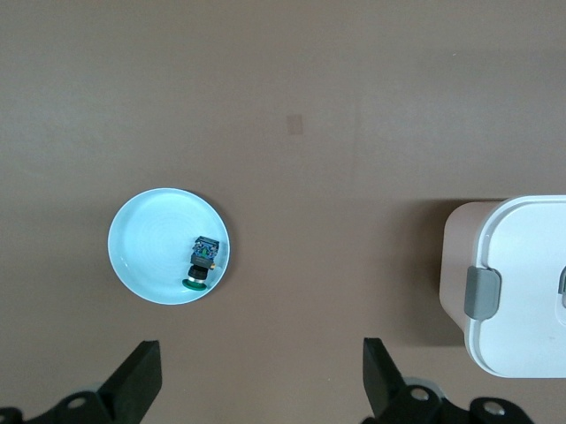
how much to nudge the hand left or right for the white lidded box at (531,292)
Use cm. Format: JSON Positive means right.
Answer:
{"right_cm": 30.5}
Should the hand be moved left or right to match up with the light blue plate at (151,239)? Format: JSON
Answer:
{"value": "left"}
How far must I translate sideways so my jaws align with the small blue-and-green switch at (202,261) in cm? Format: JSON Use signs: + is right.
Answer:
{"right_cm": -11.7}
